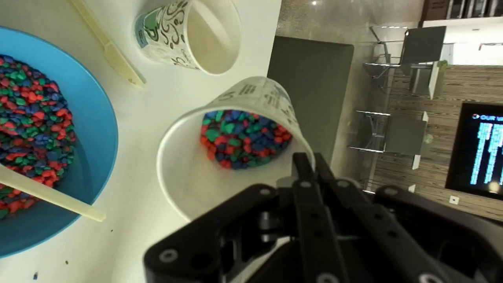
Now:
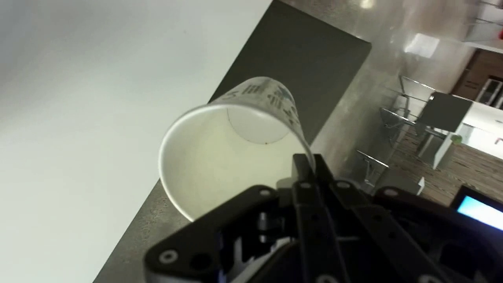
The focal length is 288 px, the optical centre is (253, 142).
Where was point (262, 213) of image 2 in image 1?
on the gripper
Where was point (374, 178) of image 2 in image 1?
[380, 128]
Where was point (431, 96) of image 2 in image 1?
[406, 33]
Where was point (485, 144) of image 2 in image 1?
[469, 54]
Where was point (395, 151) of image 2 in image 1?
[390, 96]
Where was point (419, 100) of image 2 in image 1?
[395, 41]
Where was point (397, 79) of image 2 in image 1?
[369, 30]
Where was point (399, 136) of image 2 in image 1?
[389, 81]
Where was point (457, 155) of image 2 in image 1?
[447, 77]
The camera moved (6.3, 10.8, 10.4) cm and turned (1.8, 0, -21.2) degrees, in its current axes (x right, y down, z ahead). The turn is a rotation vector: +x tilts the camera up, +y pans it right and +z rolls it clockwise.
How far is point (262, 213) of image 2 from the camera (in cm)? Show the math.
Same point in image 1: it moves with the camera, so can't triangulate
Depth ≈ 11.4 cm
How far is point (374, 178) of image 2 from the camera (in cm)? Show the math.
Same point in image 1: (380, 128)
Lens distortion: small
Corrected for the turn = (380, 128) rotated by (-1.8, 0, 21.2) degrees = (375, 184)
Disparity in y = 184 - 178 = 6 px, too small to triangulate
Depth ≈ 424.5 cm
